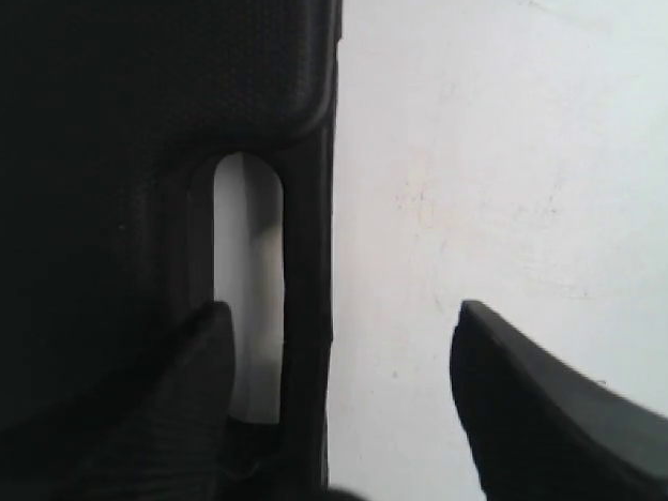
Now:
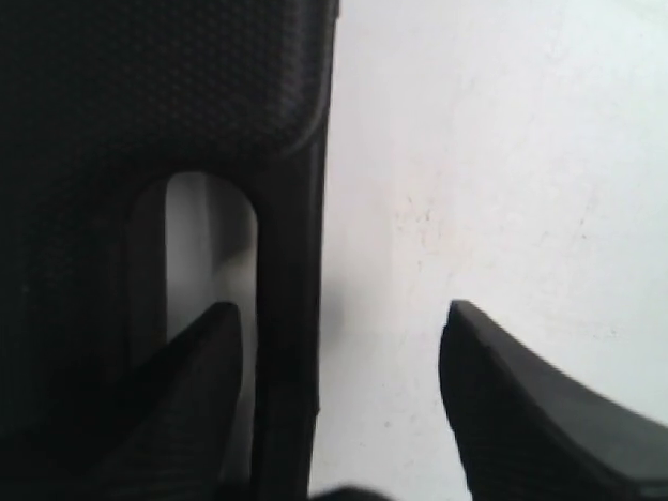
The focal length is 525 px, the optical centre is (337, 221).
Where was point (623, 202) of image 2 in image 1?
[585, 182]
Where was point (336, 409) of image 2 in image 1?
[352, 361]
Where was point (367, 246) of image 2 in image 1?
[373, 222]
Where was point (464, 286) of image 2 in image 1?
[455, 255]
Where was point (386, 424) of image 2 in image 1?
[394, 374]
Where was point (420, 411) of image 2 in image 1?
[422, 363]
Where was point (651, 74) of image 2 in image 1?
[600, 75]
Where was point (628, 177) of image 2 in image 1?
[588, 160]
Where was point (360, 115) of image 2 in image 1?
[364, 115]
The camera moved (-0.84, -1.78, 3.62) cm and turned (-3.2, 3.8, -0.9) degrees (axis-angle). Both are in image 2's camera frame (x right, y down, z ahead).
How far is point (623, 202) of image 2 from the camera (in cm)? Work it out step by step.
In image 1: (585, 182)
Lens distortion: small
Without the rotation = (585, 182) rotated by (3.2, -3.8, 0.9) degrees = (546, 157)
Parallax in x = 546 - 623 = -77 px
Pixels from centre = 546 - 337 = 209 px
Depth = (focal length * move right - pixels from centre * move ahead) / parallax = (525 * (-0.84) - 209 * 3.62) / (-77) = (-441 - 756.58) / (-77) = -1197.58 / (-77) = 15.6 cm
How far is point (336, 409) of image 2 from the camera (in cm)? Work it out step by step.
In image 1: (352, 361)
Lens distortion: small
Without the rotation = (352, 361) rotated by (3.2, -3.8, 0.9) degrees = (315, 330)
Parallax in y = 330 - 409 = -79 px
Pixels from centre = 330 - 221 = 109 px
Depth = (focal length * move down - pixels from centre * move ahead) / parallax = (525 * (-1.78) - 109 * 3.62) / (-79) = (-934.5 - 394.58) / (-79) = -1329.08 / (-79) = 16.8 cm
